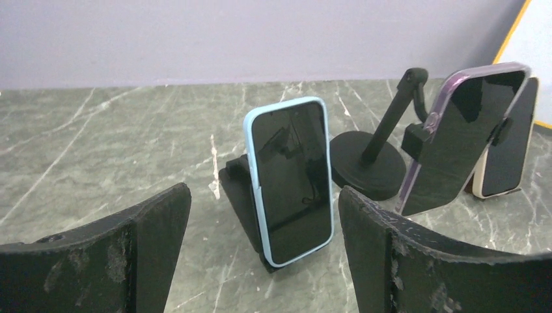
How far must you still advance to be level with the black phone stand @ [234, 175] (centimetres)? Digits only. 11.7
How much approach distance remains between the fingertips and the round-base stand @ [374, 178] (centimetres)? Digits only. 12.6
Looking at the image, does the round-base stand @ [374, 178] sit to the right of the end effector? Yes
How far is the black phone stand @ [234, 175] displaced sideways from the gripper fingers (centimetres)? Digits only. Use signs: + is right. -4.4
